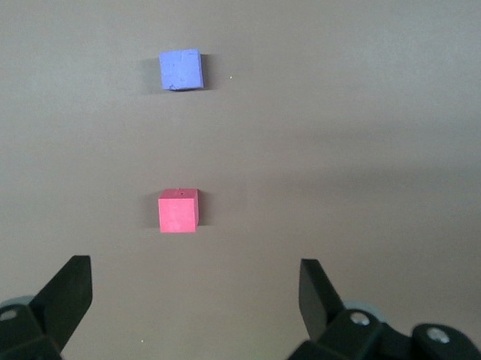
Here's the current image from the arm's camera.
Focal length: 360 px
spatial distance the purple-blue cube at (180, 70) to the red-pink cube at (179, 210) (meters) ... 0.230
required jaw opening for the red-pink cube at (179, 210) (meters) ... 0.069
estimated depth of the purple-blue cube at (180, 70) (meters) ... 0.557
